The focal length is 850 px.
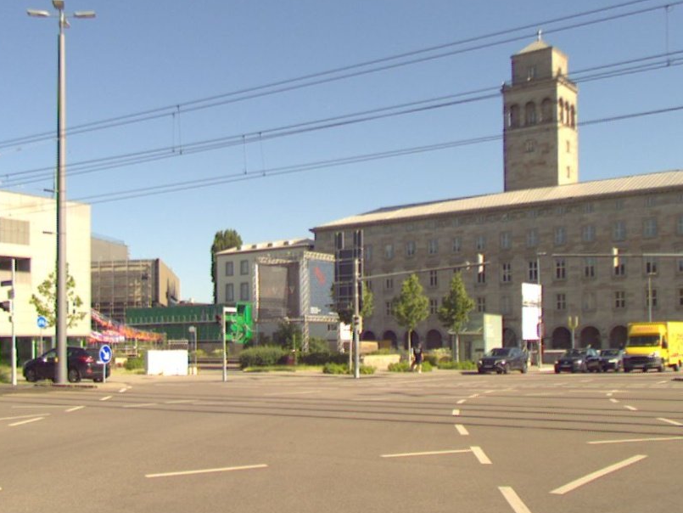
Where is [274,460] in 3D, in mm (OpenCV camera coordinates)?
(-799, 2331, 9798)

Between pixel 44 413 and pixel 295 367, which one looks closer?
pixel 44 413

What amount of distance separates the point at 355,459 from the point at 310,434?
273 centimetres

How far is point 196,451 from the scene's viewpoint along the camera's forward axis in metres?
10.6

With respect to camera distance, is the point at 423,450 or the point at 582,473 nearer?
the point at 582,473

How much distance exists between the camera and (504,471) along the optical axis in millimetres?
8970

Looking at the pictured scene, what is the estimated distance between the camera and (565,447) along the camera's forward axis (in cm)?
1104

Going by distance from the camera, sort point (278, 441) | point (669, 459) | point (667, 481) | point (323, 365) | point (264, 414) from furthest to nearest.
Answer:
1. point (323, 365)
2. point (264, 414)
3. point (278, 441)
4. point (669, 459)
5. point (667, 481)

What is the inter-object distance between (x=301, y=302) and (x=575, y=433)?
59339 millimetres

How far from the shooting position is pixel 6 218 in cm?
6255

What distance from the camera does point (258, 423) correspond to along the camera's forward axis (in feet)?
46.8

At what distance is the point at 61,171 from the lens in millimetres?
32482

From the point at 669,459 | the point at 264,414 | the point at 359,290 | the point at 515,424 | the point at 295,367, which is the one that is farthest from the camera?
the point at 295,367

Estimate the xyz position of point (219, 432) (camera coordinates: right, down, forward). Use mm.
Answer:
(-1889, 2632, 12737)

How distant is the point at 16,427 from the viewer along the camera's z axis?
1379cm

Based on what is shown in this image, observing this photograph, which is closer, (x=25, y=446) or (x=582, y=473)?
(x=582, y=473)

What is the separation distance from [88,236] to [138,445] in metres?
61.1

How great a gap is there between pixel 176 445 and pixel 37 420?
17.0ft

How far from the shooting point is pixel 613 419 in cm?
1495

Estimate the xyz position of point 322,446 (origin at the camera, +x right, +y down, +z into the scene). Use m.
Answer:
(-0.25, 2.43, 11.05)

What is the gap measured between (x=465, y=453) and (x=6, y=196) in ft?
195

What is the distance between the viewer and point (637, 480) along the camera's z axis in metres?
8.36

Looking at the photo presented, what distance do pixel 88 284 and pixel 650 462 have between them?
64.0 m
